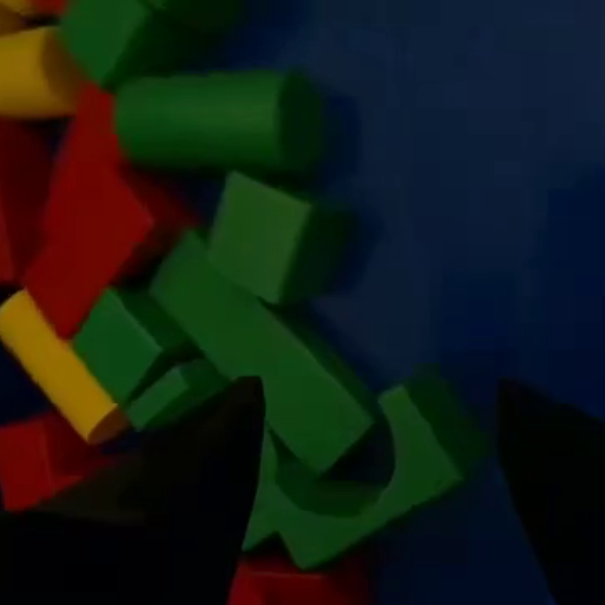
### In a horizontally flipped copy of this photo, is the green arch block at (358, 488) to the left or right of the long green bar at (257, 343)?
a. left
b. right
a. left

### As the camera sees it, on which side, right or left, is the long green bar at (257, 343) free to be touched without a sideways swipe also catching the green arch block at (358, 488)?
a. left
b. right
a. left

